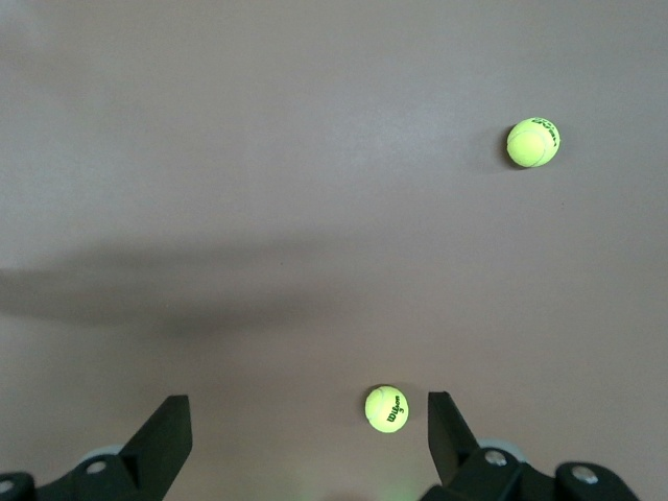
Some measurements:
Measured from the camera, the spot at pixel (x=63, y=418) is 68.8 centimetres away.
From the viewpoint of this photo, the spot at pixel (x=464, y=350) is 65.4 centimetres away.
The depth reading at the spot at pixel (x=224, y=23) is 57.1 centimetres.
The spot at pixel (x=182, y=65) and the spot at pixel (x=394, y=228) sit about 39.2 centimetres from each other.
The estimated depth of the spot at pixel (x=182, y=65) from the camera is 58.2 centimetres.
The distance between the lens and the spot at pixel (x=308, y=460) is 69.6 centimetres.
